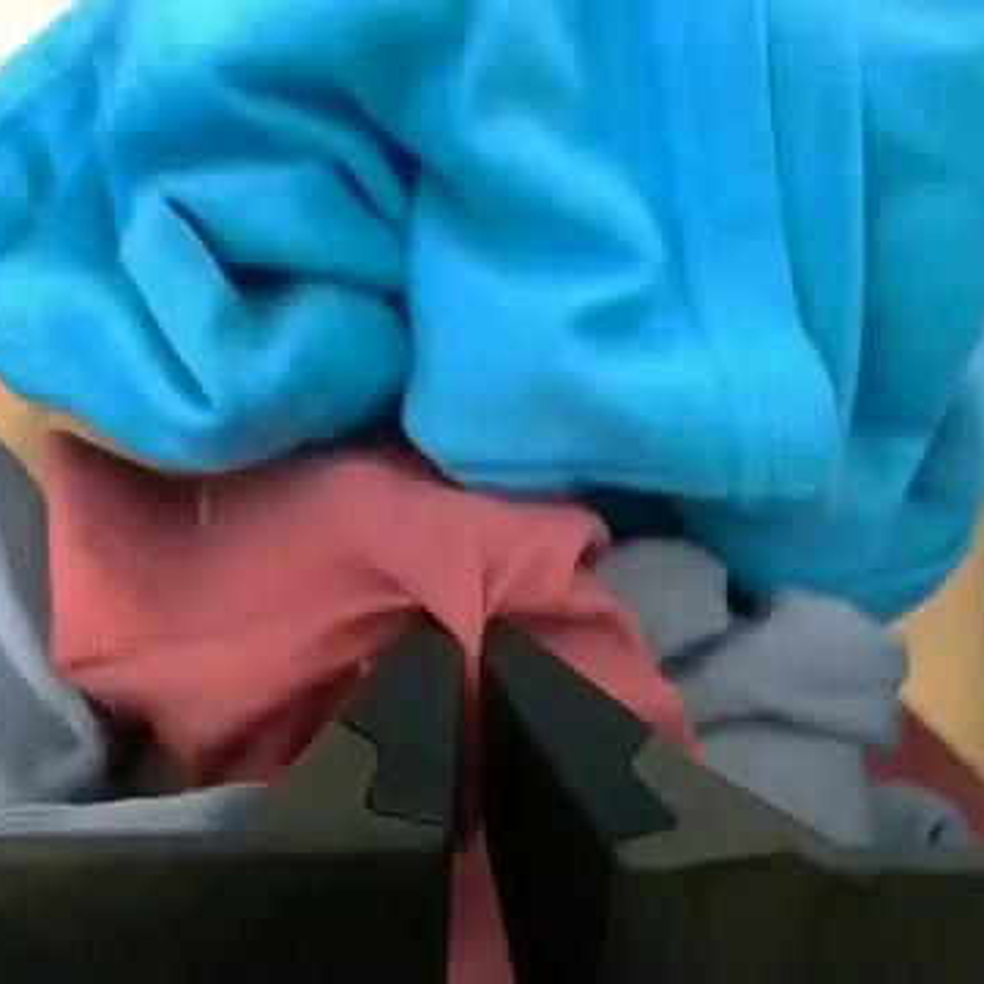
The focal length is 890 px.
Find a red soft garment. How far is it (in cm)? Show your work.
Location: (198, 654)
Edges: (56, 609), (619, 609)
Apparent size = 619 - 56 = 563 px
True size ≈ 8.7 cm
Depth = focal length * true size / apparent size = 890 * 8.7 / 563 = 13.8 cm
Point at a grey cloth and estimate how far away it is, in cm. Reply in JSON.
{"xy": [788, 673], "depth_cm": 14.1}
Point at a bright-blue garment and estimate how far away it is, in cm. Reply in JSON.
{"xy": [616, 230], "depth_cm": 12.4}
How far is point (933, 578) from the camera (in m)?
0.16
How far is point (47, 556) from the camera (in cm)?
15.9
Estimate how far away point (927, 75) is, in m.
0.12
